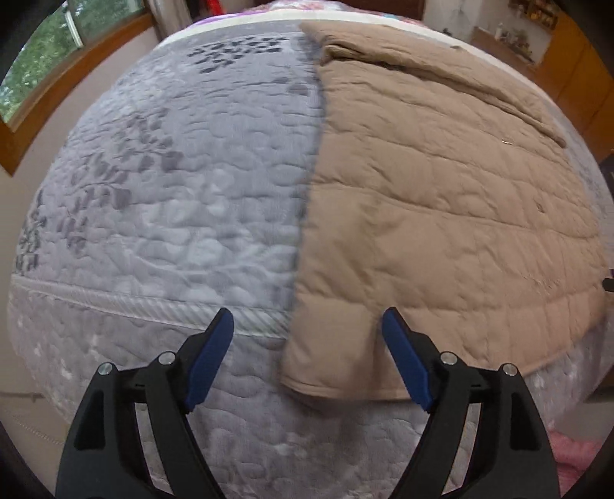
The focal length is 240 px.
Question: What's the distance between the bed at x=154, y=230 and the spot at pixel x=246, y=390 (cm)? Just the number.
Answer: 13.2

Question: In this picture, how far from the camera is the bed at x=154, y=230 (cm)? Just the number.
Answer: 15.0

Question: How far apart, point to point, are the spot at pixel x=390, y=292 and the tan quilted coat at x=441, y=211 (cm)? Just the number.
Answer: 7.3

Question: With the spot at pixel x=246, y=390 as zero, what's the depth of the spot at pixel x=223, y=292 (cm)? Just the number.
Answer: 2.4

